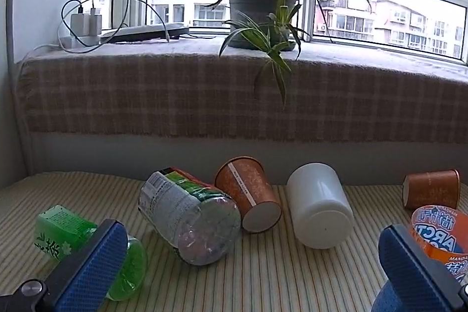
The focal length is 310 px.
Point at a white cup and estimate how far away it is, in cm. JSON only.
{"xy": [319, 206], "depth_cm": 31.4}
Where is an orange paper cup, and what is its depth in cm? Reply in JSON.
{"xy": [249, 194], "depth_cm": 34.8}
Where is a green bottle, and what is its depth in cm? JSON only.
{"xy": [64, 229], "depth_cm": 24.4}
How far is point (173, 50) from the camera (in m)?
0.468
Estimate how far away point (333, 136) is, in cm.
49.5
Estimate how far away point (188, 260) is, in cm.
28.0
